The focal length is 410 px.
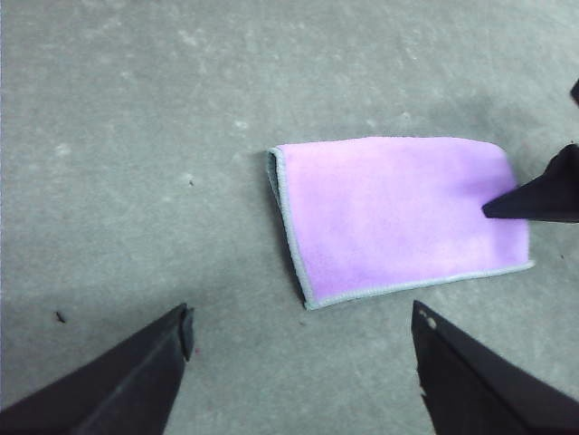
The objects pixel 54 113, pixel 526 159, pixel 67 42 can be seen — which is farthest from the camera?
pixel 526 159

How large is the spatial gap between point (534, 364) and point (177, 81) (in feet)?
1.180

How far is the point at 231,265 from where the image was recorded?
272 millimetres

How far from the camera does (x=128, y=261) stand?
9.80 inches

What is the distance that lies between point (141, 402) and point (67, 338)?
0.515 ft

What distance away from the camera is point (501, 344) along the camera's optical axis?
12.77 inches

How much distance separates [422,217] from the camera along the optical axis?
13.28 inches

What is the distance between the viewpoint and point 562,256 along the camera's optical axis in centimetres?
40.1

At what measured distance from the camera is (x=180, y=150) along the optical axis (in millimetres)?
297

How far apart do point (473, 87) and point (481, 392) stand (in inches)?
18.31

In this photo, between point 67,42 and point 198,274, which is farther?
point 67,42

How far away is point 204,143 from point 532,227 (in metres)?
0.320

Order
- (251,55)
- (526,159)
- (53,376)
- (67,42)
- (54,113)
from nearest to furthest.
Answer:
(53,376), (54,113), (67,42), (251,55), (526,159)

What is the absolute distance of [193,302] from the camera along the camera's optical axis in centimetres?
25.2

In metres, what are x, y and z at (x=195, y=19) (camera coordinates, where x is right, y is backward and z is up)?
(-0.092, -0.362, 0.173)

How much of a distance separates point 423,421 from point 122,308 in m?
0.204

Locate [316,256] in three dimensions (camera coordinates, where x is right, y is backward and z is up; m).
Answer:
(0.010, -0.286, -0.027)

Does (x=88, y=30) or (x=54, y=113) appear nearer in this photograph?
(x=54, y=113)

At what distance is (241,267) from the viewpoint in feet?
0.897

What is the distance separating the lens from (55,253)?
0.236 metres

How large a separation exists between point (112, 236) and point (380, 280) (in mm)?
182

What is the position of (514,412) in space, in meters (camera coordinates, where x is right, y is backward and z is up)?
(0.038, -0.074, -0.035)

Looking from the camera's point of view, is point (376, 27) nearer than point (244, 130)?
No
